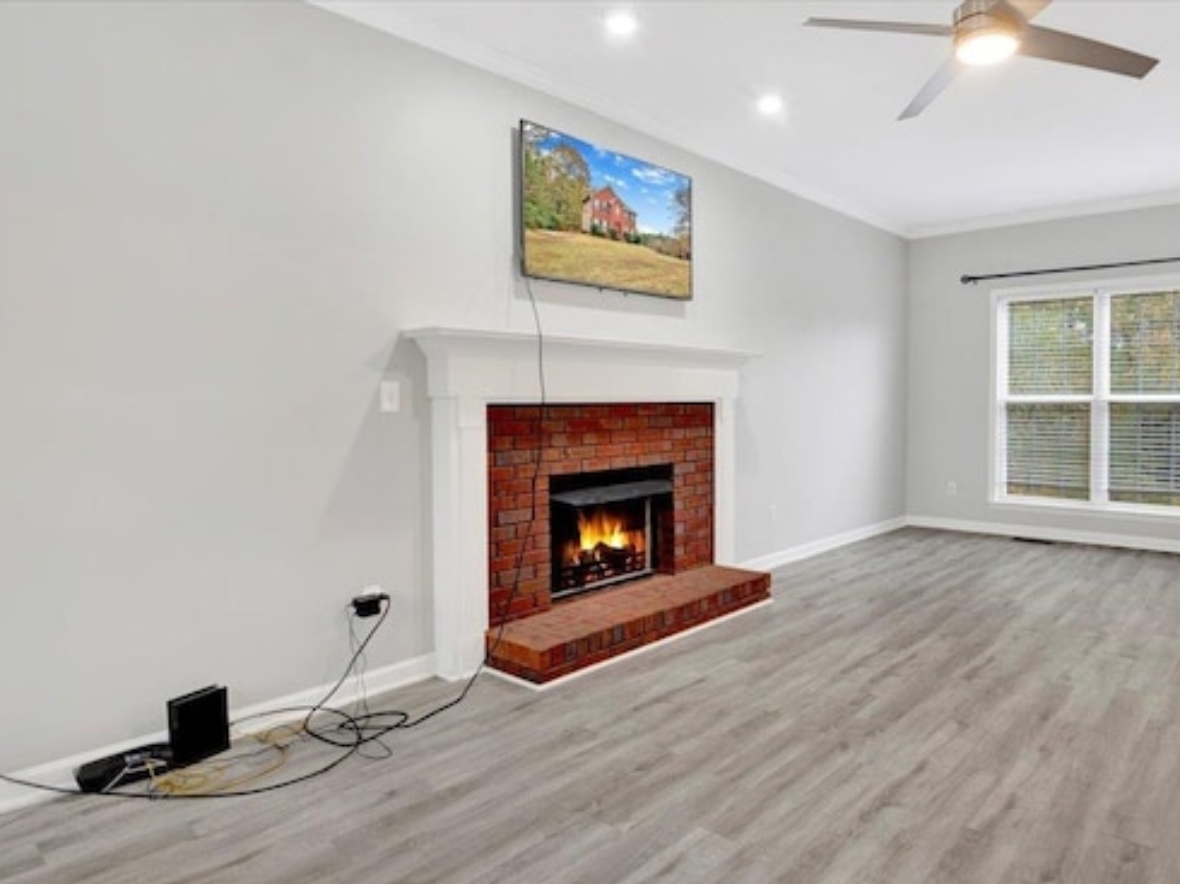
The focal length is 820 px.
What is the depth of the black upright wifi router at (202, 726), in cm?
273.4
